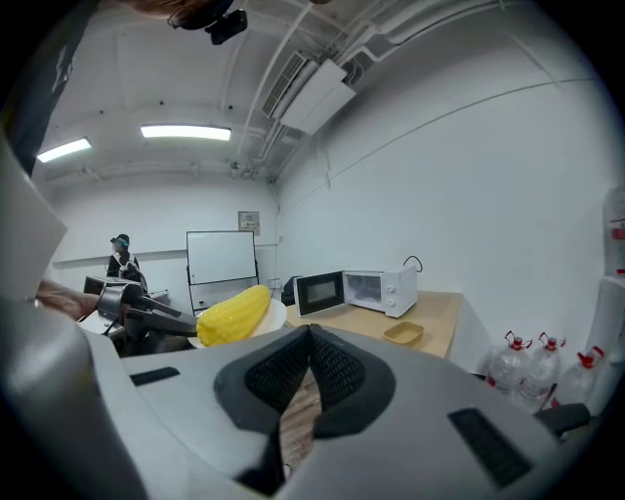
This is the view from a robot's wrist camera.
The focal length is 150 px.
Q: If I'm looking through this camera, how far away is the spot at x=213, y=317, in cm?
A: 14.6 cm
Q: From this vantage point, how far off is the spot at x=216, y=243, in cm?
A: 211.8 cm
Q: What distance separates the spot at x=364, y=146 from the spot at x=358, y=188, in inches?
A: 18.6 in
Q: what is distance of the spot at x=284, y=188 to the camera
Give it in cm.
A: 278.9 cm
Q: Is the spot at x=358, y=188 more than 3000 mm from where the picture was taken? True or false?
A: False
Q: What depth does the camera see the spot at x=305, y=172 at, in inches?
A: 86.6 in
